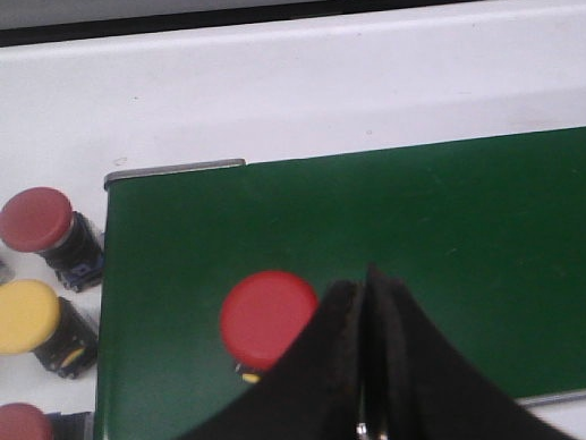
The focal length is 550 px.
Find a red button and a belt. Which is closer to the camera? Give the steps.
Red button: pixel (269, 316), depth ≈ 24.1 cm
Belt: pixel (544, 248), depth ≈ 30.6 cm
Comparison: 24.1 < 30.6
Closer to the camera: red button
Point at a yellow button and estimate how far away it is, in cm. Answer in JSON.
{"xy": [28, 321], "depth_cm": 27.5}
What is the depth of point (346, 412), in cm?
7.1
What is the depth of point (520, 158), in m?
0.330
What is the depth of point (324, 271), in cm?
29.7
